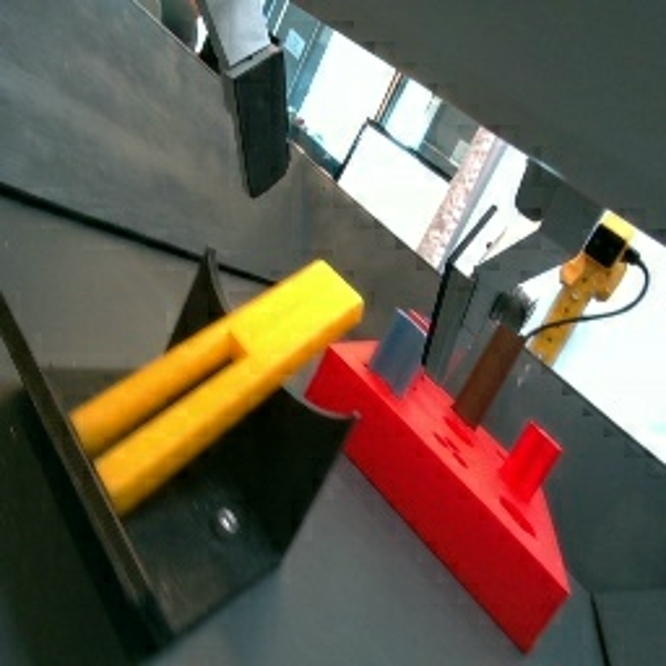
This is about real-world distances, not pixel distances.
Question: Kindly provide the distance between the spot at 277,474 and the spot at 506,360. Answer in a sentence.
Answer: The vector from the spot at 277,474 to the spot at 506,360 has a length of 33.9 cm.

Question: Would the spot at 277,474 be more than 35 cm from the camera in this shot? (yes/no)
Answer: No

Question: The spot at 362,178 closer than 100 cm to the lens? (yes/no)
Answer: No

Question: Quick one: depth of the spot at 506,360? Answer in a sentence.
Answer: In camera coordinates, the spot at 506,360 has a depth of 45.7 cm.

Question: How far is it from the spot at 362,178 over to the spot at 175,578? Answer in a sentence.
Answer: A string stretched from the spot at 362,178 to the spot at 175,578 would measure 252.0 cm.

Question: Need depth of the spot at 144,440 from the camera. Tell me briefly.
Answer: The spot at 144,440 sits 16.5 cm from the camera.

